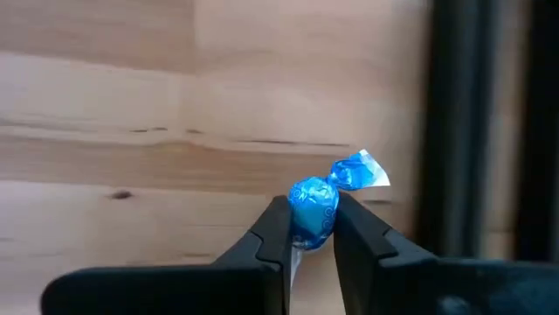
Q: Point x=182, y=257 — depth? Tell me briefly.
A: Approximately 111 mm.
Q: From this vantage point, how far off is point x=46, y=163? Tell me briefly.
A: Looks like 102 mm.
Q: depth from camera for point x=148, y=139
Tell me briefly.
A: 109 mm, roughly.
